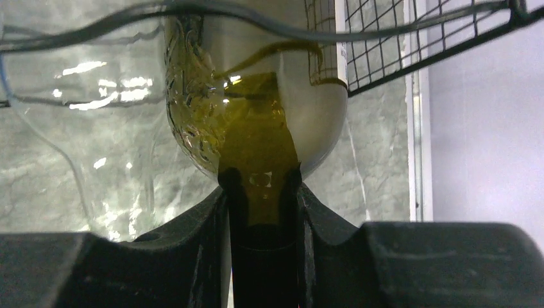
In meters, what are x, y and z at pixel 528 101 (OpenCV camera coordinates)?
(0.175, -0.035, 0.191)

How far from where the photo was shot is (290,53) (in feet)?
0.384

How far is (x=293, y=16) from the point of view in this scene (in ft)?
0.380

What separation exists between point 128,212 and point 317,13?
0.151m

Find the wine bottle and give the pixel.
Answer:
(256, 115)

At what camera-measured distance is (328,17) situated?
0.120m

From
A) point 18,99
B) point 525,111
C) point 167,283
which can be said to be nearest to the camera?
point 167,283

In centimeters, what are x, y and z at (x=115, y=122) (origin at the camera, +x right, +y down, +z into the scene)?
(-9.6, -1.8, 16.4)

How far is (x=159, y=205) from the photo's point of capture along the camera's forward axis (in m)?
0.171

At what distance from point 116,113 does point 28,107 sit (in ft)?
0.144

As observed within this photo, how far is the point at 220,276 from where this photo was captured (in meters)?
0.106

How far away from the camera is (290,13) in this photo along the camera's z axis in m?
0.116

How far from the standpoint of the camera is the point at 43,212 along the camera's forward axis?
0.154 m

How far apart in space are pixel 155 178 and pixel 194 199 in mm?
27

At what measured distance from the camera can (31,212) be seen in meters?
0.153

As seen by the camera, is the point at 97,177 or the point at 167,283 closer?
the point at 167,283

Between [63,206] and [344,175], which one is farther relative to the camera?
[344,175]

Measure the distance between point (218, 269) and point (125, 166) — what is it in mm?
99
